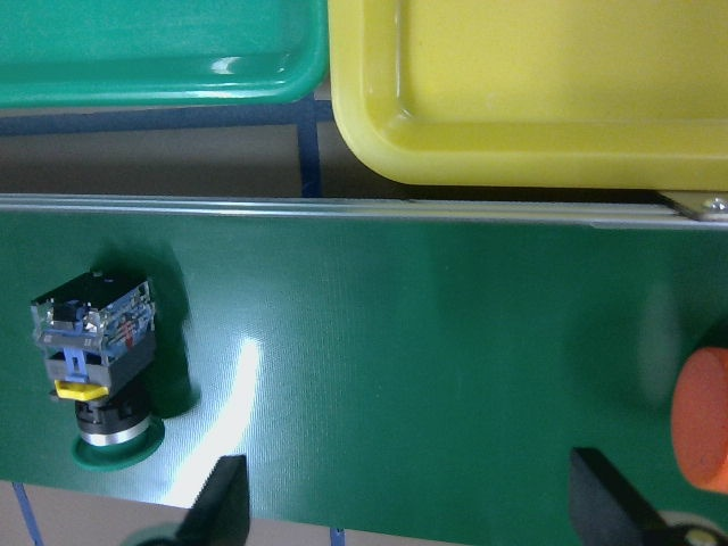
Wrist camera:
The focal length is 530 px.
measured fingertip distance to the green button at (98, 364) (centimeters) ... 12.5
